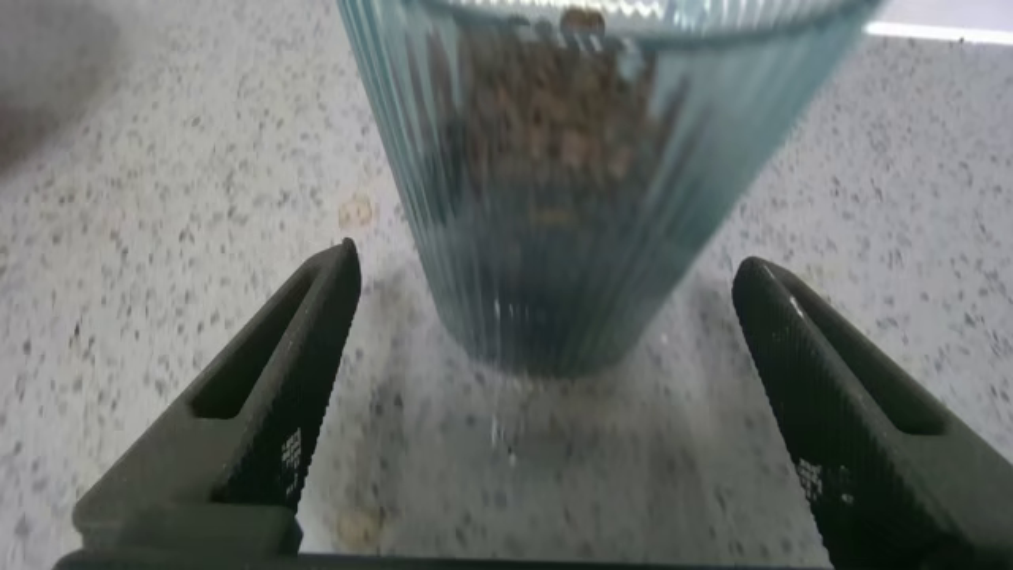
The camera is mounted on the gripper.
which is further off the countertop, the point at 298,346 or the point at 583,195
the point at 583,195

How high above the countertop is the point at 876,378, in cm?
approximately 5.8 cm

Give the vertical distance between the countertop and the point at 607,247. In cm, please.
approximately 6.8 cm

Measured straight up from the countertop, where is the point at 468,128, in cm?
approximately 9.1 cm

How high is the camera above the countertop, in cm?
approximately 13.8 cm

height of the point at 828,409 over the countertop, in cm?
approximately 5.4 cm

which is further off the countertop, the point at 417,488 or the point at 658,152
the point at 658,152

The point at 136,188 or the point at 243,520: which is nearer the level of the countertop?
the point at 136,188

